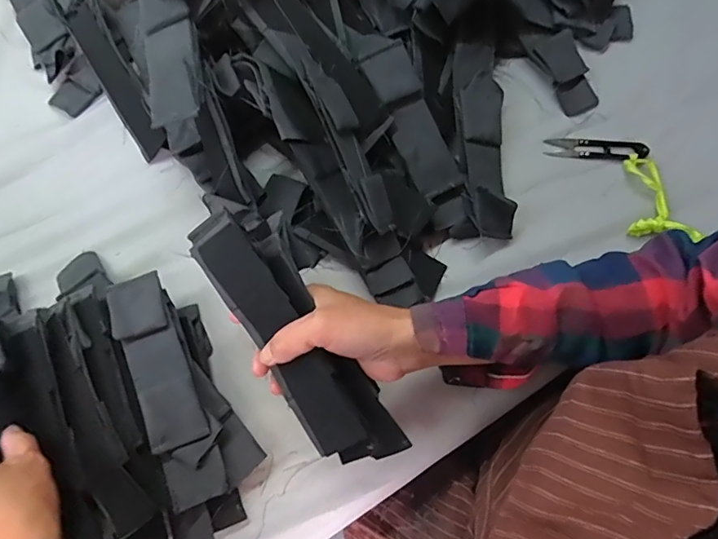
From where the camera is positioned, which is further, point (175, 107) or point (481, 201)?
point (481, 201)

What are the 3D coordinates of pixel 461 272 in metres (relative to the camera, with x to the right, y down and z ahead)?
(0.101, 0.003, 0.466)

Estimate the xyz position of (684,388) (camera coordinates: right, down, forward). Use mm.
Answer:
(145, 53, 210)

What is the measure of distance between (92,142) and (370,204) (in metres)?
0.33

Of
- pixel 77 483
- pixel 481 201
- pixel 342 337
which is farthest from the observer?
pixel 481 201

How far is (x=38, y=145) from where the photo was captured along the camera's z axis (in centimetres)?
51.9

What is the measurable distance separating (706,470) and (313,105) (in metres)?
0.36

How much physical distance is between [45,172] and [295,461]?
1.336 ft

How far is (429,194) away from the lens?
17.90 inches

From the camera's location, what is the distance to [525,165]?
48.7 cm

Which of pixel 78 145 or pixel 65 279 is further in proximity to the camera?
pixel 78 145

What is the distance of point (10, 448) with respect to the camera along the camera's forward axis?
33.4cm

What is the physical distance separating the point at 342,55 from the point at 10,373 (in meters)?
0.39

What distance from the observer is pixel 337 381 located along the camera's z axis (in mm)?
352

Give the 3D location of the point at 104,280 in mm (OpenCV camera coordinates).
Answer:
(-244, 10, 453)

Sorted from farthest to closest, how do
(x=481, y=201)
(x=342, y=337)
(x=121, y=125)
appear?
(x=121, y=125)
(x=481, y=201)
(x=342, y=337)

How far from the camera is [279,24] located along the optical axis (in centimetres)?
44.5

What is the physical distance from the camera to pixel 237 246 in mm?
348

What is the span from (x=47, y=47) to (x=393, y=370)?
531 mm

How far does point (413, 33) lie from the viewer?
47.6cm

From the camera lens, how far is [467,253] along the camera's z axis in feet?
1.55

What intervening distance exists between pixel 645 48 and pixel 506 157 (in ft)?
1.72

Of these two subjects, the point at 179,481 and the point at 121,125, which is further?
the point at 121,125
